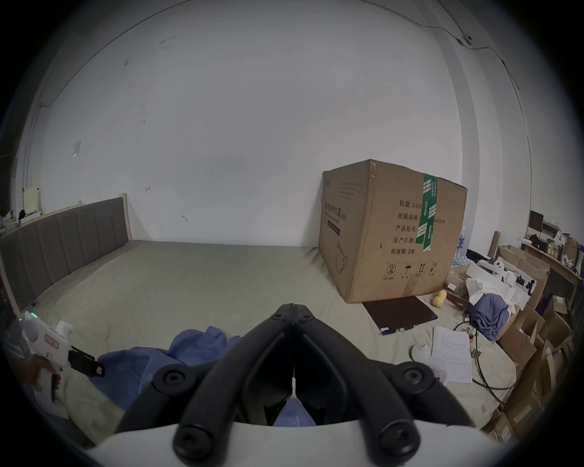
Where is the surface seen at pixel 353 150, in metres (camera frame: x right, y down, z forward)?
(0.403, -0.544, 1.002)

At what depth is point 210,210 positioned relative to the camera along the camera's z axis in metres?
1.049

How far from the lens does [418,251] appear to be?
0.530m

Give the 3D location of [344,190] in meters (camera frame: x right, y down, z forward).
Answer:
(0.214, -0.175, 0.669)

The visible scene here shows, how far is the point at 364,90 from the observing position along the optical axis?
2.840ft

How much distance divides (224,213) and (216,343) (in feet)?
2.789

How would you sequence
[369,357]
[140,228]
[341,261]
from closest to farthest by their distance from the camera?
1. [369,357]
2. [341,261]
3. [140,228]

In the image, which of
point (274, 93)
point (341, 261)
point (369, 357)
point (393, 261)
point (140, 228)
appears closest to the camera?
point (369, 357)

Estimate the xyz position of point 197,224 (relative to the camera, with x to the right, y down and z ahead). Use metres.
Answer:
(-0.643, -0.066, 1.065)

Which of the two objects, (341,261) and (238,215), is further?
(238,215)

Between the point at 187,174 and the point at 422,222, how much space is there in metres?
1.293

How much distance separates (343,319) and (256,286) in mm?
351

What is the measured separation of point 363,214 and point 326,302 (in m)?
0.329

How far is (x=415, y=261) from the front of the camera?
541mm

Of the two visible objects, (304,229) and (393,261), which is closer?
(393,261)

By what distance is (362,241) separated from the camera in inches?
20.24

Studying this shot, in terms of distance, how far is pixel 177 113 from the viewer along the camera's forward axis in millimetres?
833

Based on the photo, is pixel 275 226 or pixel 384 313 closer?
pixel 384 313

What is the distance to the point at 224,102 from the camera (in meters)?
0.854

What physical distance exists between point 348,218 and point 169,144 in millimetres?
1222

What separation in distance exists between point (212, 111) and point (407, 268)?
1.367 m

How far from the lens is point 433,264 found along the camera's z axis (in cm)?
55.5

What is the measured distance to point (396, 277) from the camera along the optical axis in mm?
555
